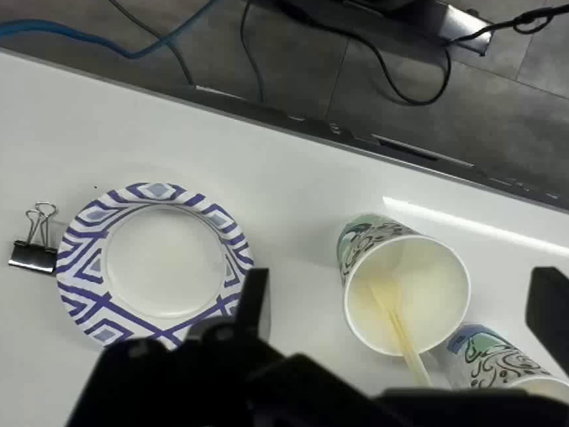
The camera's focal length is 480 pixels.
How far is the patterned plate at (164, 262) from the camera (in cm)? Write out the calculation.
Physical size ≈ 15.0 cm
Edge pixels: (67, 312), (231, 217)
Size in pixels = sqrt((231 - 67)^2 + (312 - 217)^2) = 190 px
Distance from the camera = focal length * physical size / size in pixels = 480 * 15.0 / 190 = 37.9 cm
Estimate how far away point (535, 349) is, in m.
0.480
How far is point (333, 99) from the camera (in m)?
1.205
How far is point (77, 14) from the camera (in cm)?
108.7
